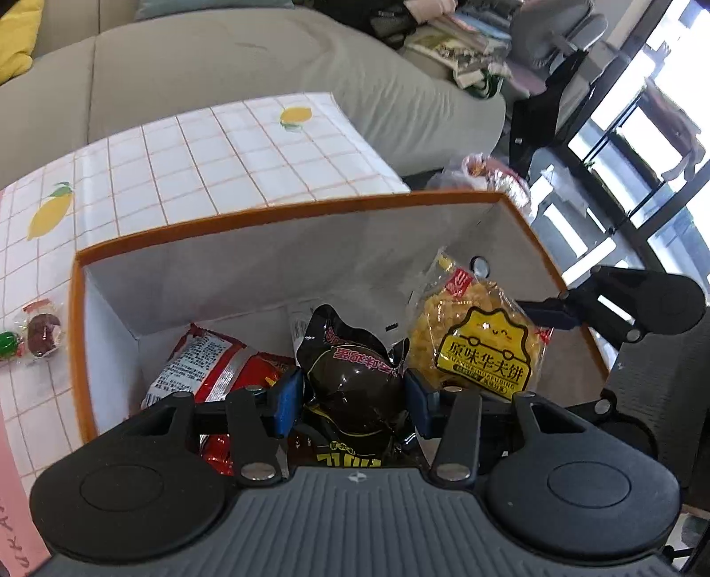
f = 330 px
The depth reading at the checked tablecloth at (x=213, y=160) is thirty-two centimetres.
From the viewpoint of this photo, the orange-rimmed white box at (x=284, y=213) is sixteen centimetres away.
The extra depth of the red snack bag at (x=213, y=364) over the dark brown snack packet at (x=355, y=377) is six centimetres.
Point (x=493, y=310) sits eighteen centimetres from the camera.
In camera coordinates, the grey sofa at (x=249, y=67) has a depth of forty-three centimetres.
